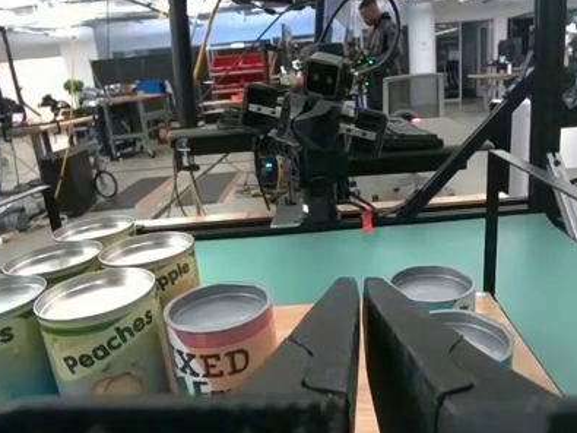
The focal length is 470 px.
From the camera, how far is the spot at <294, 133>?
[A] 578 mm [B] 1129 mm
[A] 578 mm
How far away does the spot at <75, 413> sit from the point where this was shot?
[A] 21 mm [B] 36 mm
[B] 36 mm
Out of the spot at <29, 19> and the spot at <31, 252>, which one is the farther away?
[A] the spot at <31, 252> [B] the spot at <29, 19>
[B] the spot at <29, 19>
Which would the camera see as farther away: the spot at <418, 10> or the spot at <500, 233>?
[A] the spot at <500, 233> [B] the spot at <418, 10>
[B] the spot at <418, 10>
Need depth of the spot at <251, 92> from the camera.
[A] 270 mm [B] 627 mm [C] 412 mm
[B] 627 mm
